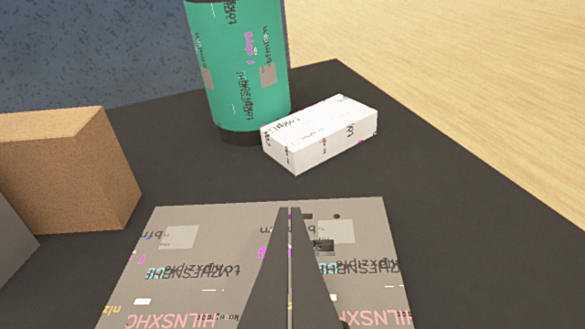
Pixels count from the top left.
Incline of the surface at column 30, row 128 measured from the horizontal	0 deg
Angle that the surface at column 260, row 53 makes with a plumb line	0 deg
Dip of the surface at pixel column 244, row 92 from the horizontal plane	90 deg
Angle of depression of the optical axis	36 deg
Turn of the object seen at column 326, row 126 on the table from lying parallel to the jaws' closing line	36 deg
